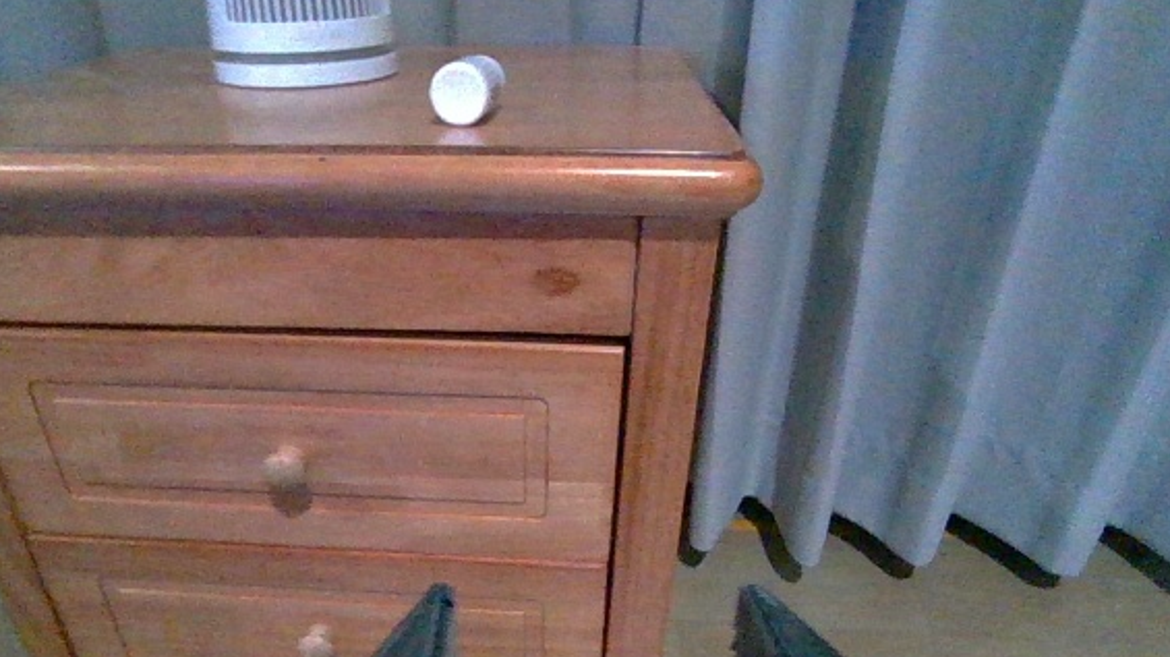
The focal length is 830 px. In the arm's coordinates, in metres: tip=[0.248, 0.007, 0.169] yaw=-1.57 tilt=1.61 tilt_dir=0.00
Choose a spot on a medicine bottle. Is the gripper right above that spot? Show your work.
Medicine bottle: at (466, 88)
Going straight down, the gripper lands: below the image
Gap right in the image ~ -0.037 m
Gap up in the image ~ 0.370 m
Image right, in the arm's axes = (cos(yaw), sin(yaw)) = (cos(-1.57), sin(-1.57)) = (0.001, -1.000)
Image up, in the arm's axes = (-sin(yaw), cos(yaw)) = (1.000, 0.001)
Move = gap right * image right + gap up * image up = -0.037 * (0.001, -1.000) + 0.370 * (1.000, 0.001) = (0.370, 0.037) m
New position = tip + move = (0.248, 0.007) + (0.370, 0.037) = (0.618, 0.044) m
Length of the move = sqrt(0.370**2 + 0.037**2) = 0.372 m
Lined up (within 0.02 m)? 0.372 >= 0.02, so no
